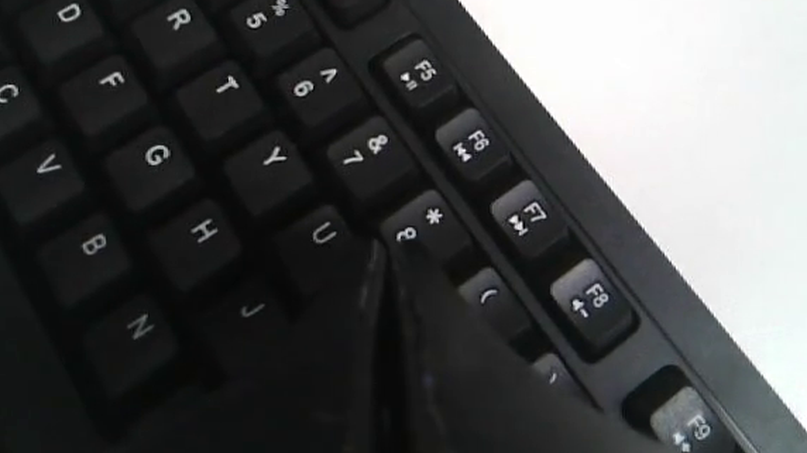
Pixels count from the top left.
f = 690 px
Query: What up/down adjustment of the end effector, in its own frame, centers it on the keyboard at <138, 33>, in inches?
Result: 1.6 in up
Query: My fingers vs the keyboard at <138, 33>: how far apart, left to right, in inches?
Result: 2.1 in to the left
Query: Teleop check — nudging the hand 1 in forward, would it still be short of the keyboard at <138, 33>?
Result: yes
